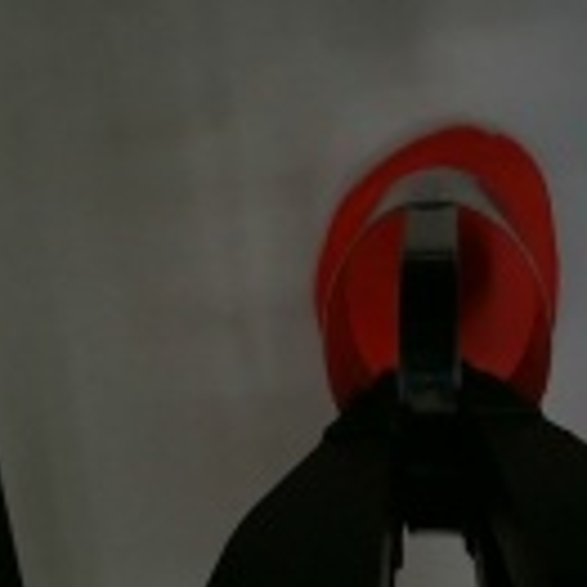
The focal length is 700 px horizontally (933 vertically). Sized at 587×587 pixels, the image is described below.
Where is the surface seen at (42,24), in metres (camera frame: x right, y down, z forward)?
(-0.082, -0.067, 0.247)

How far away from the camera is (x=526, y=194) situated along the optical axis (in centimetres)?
23.4

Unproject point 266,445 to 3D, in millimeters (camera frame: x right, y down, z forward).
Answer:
(-9, 43, 267)

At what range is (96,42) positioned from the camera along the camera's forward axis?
0.25m

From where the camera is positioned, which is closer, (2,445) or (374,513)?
(374,513)

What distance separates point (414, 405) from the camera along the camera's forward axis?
4.36 inches

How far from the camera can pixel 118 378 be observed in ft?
0.88

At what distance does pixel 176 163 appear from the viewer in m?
0.25

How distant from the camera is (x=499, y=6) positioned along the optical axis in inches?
8.93

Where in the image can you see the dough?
(374, 230)

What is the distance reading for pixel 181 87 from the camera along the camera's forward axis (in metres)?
0.25

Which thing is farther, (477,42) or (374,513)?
(477,42)

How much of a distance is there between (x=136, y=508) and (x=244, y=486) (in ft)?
0.14

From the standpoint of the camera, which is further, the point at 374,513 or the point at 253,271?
the point at 253,271

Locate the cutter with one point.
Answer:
(441,266)

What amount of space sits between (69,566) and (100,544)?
0.01 metres

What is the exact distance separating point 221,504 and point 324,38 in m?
0.14

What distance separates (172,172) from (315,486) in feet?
0.56

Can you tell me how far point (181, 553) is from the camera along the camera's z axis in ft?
0.92
